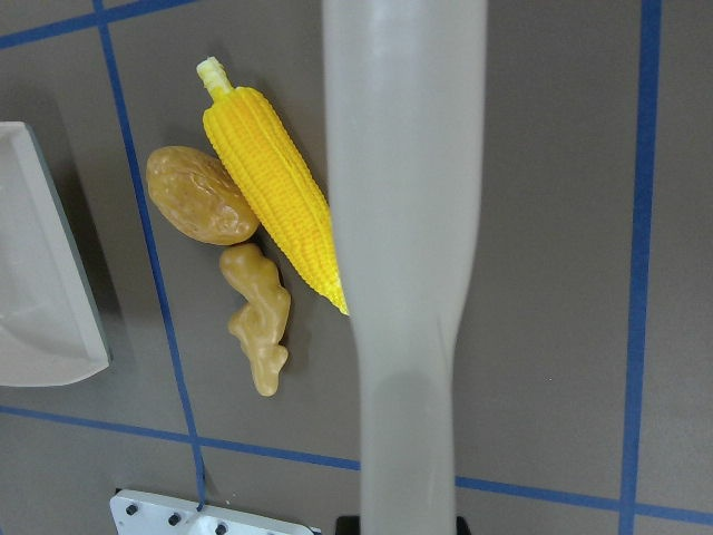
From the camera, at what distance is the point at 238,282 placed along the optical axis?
40.7 centimetres

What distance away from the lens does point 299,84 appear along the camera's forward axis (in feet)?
1.213

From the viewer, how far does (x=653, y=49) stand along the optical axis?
28.9 centimetres

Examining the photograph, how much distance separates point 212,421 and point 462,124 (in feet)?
1.480

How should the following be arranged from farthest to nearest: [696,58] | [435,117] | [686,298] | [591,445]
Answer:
1. [591,445]
2. [686,298]
3. [696,58]
4. [435,117]

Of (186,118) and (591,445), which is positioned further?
(186,118)

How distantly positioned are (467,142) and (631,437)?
1.034 ft

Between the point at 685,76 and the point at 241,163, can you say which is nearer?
the point at 685,76

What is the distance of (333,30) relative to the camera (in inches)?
5.28

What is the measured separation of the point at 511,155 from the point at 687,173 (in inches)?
3.95

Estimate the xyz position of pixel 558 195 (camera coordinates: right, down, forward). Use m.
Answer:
(0.129, -0.045, 0.330)

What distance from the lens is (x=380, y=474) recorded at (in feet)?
0.441

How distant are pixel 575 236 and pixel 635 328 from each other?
7.2 cm

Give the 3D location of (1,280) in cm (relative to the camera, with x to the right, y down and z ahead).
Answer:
(-36.3, 1.5, 52.3)

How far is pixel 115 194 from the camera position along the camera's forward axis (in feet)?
1.516

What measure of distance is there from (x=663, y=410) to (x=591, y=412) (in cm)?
4.5

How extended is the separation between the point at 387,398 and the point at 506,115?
247 millimetres

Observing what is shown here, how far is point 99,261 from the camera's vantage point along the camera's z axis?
494mm

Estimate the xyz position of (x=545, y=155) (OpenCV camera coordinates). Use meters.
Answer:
(0.118, -0.070, 0.325)

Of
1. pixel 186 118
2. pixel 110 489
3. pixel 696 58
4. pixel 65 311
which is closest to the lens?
pixel 696 58

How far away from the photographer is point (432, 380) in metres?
0.136

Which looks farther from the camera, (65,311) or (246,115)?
(65,311)

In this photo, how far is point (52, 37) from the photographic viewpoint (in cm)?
43.6
